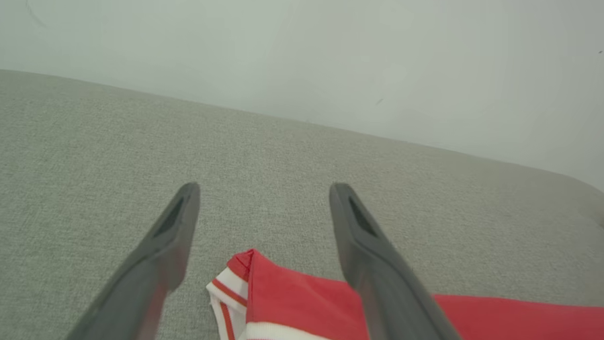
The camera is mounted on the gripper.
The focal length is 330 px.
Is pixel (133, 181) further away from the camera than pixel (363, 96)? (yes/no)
No
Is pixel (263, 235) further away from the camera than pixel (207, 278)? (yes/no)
Yes
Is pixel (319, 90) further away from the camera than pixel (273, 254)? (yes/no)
Yes
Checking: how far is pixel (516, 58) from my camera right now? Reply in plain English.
Judging by eye, pixel (516, 58) is 60.6 cm from the camera.
